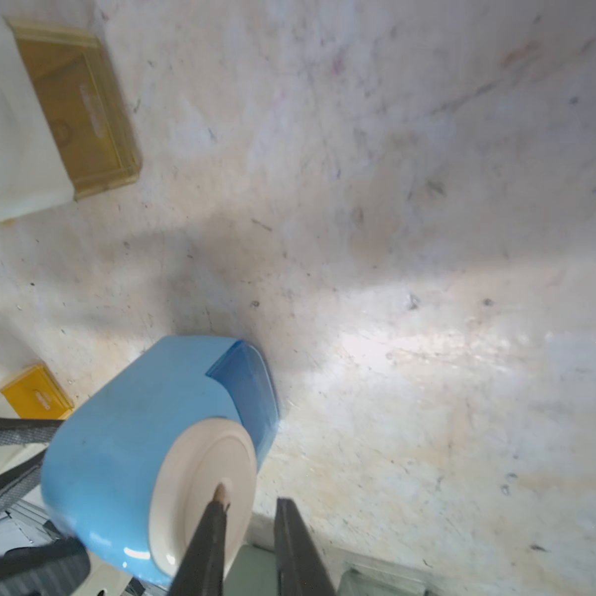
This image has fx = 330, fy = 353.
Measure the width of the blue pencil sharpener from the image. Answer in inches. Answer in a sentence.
A gripper closing on the blue pencil sharpener needs an opening of about 3.0 inches.

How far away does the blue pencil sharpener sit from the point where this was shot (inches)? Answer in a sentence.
Judging by eye, the blue pencil sharpener is 4.5 inches from the camera.

